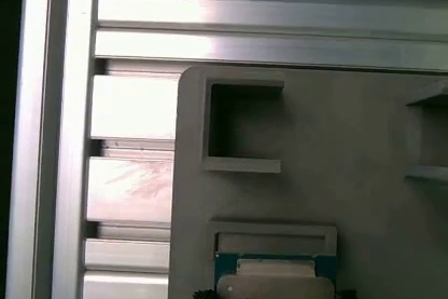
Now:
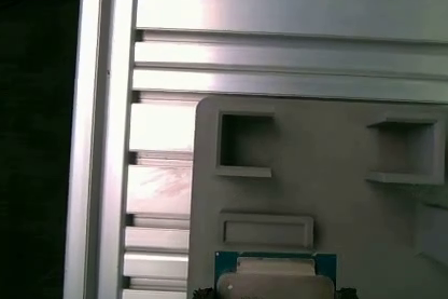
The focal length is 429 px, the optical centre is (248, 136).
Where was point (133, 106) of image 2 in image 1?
[95, 79]
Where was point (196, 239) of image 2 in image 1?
[178, 254]
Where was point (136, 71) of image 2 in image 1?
[100, 33]
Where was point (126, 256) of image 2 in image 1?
[87, 277]
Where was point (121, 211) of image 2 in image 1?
[80, 217]
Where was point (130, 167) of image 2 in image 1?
[92, 160]
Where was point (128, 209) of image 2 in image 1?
[90, 216]
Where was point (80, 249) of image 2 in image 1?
[25, 269]
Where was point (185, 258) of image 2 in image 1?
[164, 280]
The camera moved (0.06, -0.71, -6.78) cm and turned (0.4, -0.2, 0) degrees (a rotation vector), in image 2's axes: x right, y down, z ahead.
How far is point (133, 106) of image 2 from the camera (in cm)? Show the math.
In image 1: (95, 79)
Lens distortion: small
With the camera's turn undone = (95, 79) rotated by (-0.4, 0.2, 0) degrees = (97, 82)
Shift in x = 97 - 133 = -36 px
Pixels from centre = 97 - 248 = -151 px
Depth = (focal length * move right - pixels from centre * move ahead) / shift = (429 * 0.06 - (-151) * (-6.78)) / (-36) = (25.74 - 1023.78) / (-36) = -998.04 / (-36) = 27.7 cm
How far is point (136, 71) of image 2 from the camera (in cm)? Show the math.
In image 1: (100, 33)
Lens distortion: small
With the camera's turn undone = (100, 33) rotated by (-0.4, 0.2, 0) degrees = (102, 36)
Shift in y = 36 - 71 = -35 px
Pixels from centre = 36 - 136 = -100 px
Depth = (focal length * move down - pixels from centre * move ahead) / shift = (429 * (-0.71) - (-100) * (-6.78)) / (-35) = (-304.59 - 678) / (-35) = -982.59 / (-35) = 28.1 cm
